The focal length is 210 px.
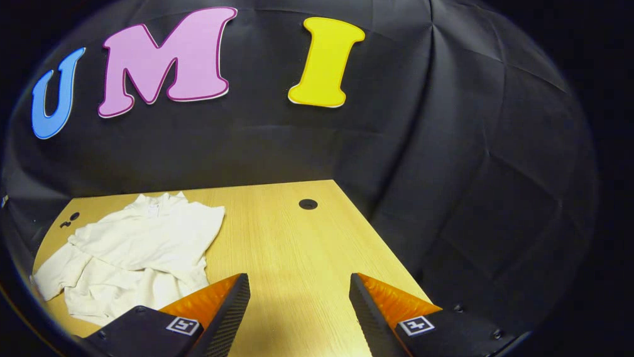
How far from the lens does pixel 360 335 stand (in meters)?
0.235

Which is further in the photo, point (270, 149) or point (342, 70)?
point (270, 149)

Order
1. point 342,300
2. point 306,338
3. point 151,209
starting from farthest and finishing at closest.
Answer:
point 151,209, point 342,300, point 306,338

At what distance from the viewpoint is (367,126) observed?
2.202 feet

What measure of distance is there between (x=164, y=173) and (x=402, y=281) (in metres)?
0.735

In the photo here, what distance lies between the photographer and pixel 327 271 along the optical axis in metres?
0.376

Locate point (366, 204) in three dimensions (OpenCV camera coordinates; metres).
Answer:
(0.208, 0.121, 0.822)

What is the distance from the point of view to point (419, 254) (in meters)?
0.700

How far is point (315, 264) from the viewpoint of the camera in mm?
390

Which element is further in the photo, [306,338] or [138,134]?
[138,134]

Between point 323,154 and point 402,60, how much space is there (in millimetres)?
502

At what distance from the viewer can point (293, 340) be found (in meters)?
0.217

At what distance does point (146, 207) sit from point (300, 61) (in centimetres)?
66.1

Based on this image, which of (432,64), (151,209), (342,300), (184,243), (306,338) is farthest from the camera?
(432,64)

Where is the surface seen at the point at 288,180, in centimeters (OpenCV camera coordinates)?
(-10.1, 0.9, 71.6)

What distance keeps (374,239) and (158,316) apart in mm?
514

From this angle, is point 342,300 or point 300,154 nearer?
point 342,300

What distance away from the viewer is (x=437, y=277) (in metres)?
0.607

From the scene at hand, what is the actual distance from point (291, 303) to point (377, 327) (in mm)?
281

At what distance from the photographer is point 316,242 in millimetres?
459

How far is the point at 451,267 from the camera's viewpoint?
560 mm

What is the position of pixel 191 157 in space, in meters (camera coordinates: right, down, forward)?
(-0.366, -0.077, 0.510)

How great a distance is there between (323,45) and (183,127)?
1.511ft
